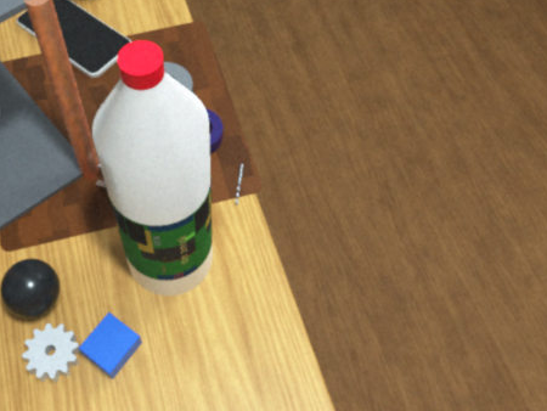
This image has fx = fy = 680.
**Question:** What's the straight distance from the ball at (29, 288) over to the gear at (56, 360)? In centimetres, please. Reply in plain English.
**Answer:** The ball at (29, 288) and the gear at (56, 360) sit about 7.1 cm from each other.

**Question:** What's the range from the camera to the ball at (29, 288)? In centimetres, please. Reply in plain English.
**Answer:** From the viewpoint of this photo, the ball at (29, 288) is 62.1 cm away.

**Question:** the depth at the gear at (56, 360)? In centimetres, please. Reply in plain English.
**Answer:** The distance between the lens and the gear at (56, 360) is 63.1 cm.

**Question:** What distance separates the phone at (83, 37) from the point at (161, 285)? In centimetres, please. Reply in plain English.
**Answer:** A string stretched from the phone at (83, 37) to the point at (161, 285) would measure 35.9 cm.

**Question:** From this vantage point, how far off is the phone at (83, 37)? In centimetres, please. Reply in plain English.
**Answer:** The camera sees the phone at (83, 37) at a depth of 82.9 cm.

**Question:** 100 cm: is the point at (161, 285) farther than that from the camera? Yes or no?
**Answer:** no

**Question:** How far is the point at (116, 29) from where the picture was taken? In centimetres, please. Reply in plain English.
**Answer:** Measured from the camera, the point at (116, 29) is 85.0 cm away.

